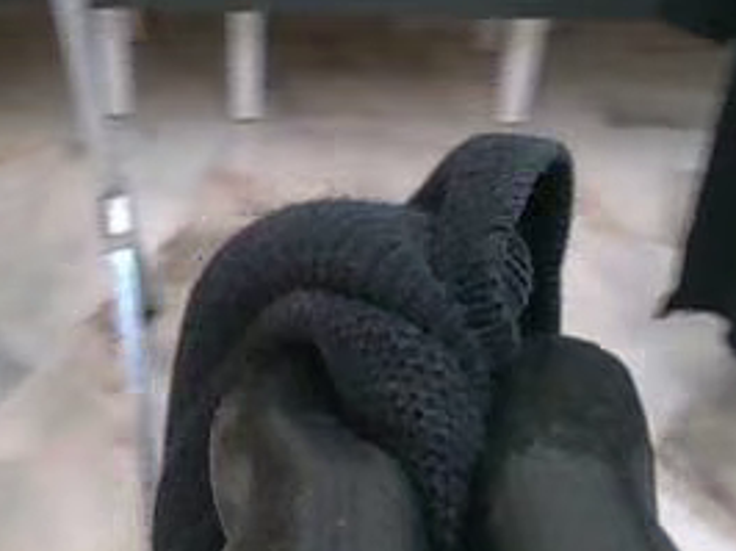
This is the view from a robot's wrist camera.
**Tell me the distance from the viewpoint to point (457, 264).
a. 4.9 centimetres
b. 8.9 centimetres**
b

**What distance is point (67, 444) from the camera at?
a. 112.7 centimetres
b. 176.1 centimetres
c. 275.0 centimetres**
a

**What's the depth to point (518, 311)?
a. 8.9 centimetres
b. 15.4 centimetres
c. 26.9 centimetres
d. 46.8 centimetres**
a

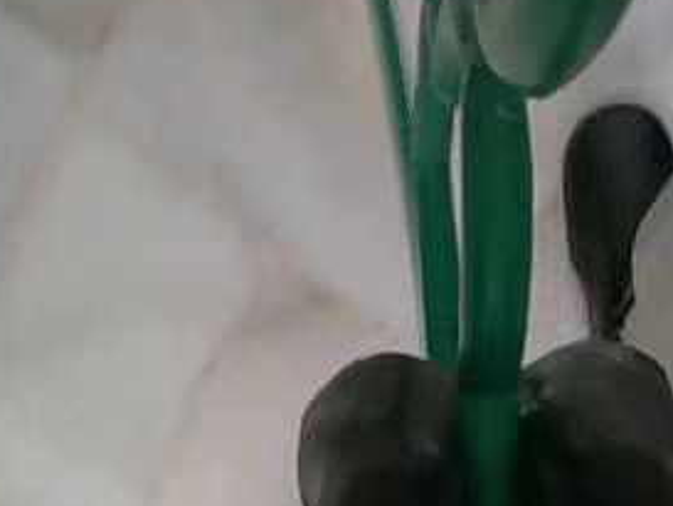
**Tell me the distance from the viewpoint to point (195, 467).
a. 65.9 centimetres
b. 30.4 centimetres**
a

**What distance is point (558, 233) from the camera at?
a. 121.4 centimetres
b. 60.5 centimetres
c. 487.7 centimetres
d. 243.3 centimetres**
b

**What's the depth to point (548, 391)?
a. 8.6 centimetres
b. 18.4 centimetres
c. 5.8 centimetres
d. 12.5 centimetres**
a

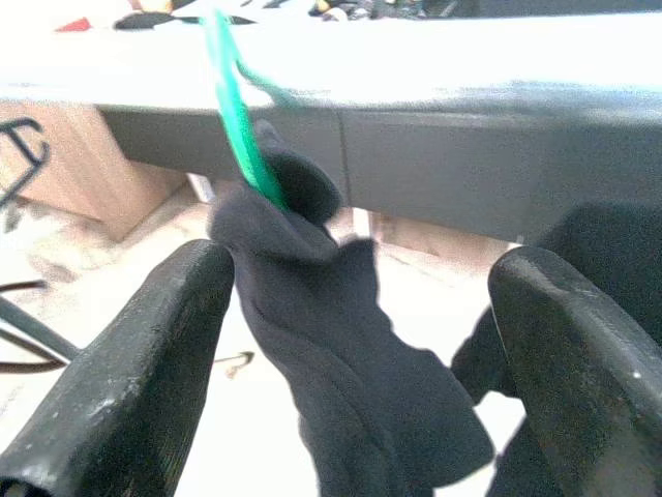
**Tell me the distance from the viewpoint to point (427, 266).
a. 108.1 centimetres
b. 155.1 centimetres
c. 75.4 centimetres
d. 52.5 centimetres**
a

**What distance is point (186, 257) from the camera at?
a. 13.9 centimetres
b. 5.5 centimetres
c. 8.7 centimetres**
c

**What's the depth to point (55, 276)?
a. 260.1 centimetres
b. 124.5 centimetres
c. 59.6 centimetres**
b

